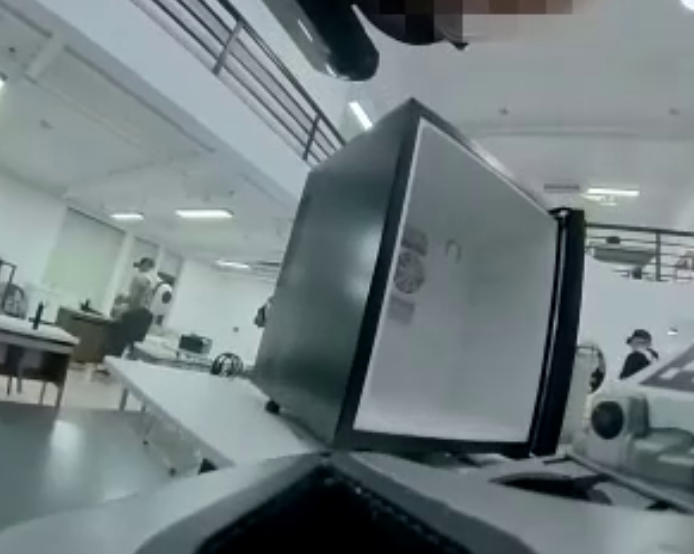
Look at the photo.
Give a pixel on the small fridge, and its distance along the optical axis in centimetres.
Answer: [442, 282], 78 centimetres
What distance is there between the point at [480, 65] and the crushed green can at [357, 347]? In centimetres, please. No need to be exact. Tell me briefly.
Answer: I can't spot any crushed green can.
